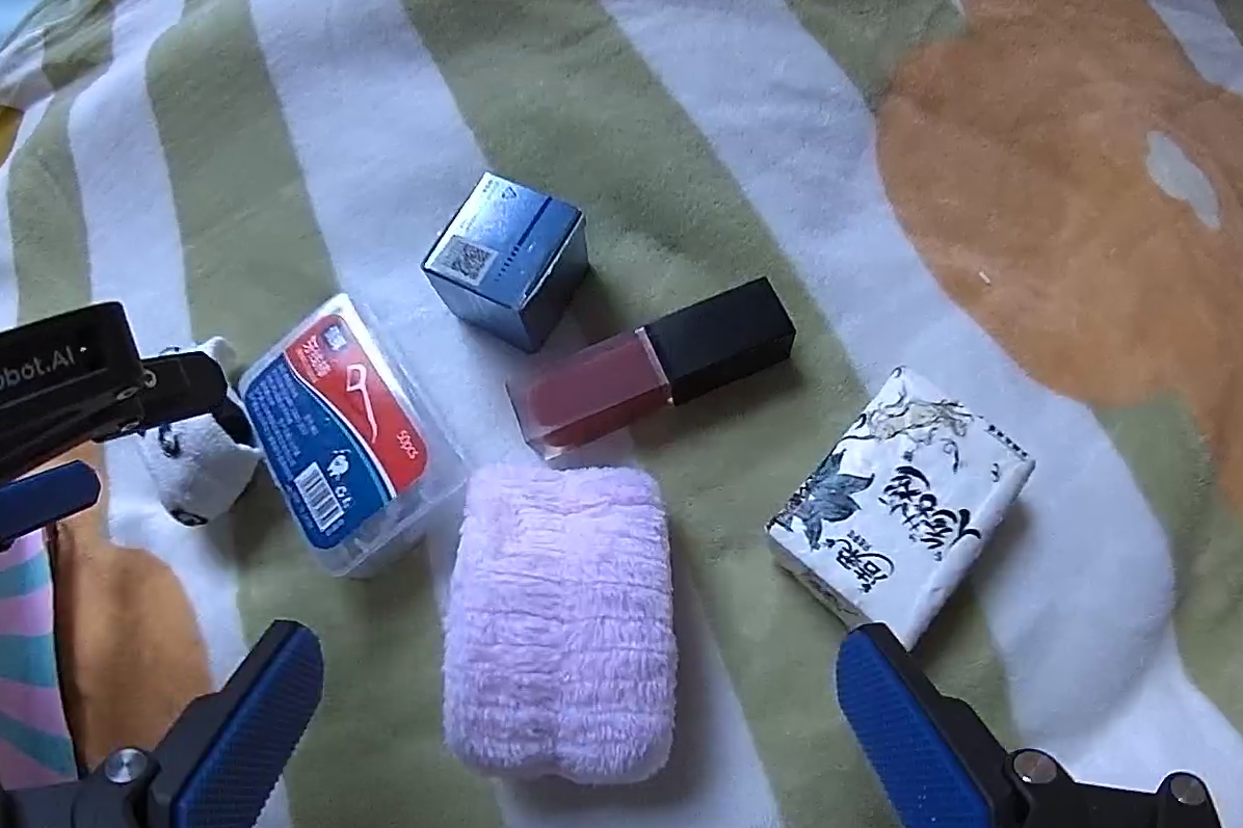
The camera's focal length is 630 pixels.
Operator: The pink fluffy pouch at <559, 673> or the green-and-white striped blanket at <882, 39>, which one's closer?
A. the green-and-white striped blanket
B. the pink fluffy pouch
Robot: B.
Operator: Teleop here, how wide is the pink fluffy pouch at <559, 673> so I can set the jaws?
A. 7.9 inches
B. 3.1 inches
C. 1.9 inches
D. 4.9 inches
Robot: C.
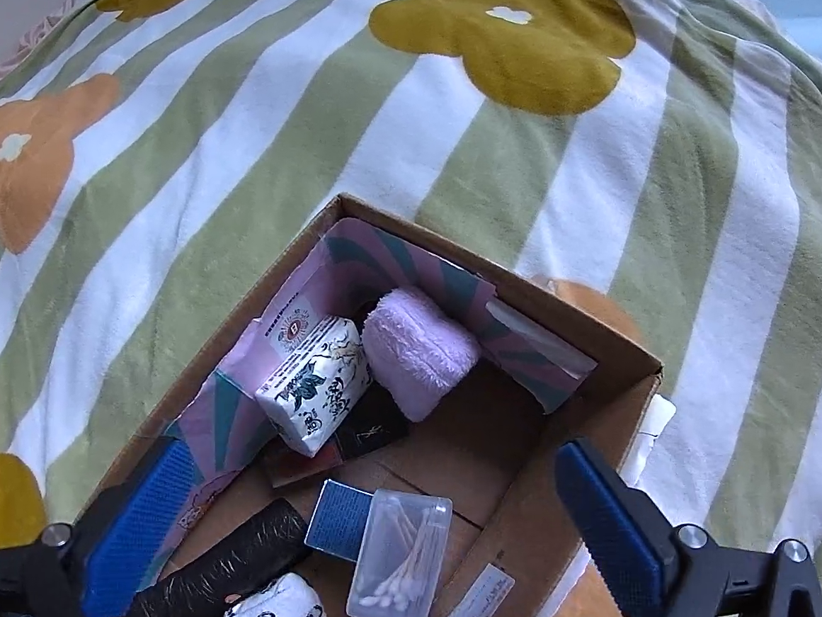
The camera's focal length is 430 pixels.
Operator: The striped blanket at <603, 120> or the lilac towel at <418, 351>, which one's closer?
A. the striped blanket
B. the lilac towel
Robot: B.
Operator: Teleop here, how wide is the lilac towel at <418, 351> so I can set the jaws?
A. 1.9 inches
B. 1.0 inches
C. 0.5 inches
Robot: A.
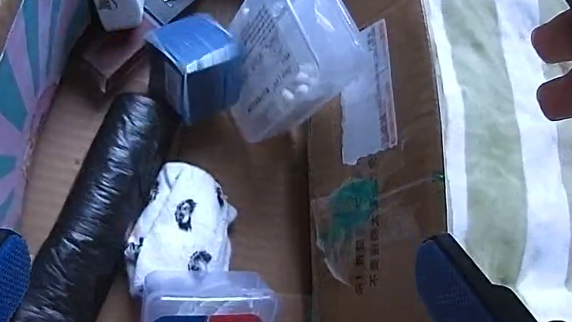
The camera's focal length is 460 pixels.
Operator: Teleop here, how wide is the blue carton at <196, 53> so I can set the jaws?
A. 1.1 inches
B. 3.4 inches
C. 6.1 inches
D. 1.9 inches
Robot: D.
